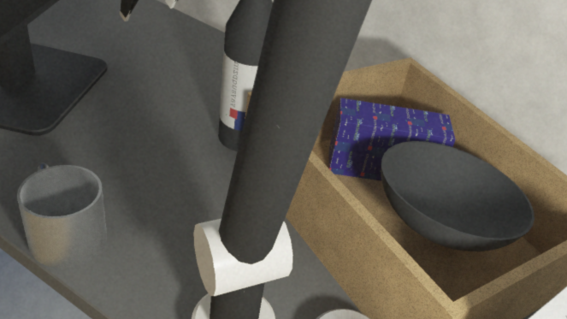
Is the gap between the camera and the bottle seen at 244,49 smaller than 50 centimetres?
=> No.
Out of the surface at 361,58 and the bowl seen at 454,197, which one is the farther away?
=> The surface at 361,58.
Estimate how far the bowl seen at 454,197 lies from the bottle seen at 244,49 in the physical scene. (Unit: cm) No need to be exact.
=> 35 centimetres.
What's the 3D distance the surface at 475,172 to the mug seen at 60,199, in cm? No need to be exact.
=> 54 centimetres.
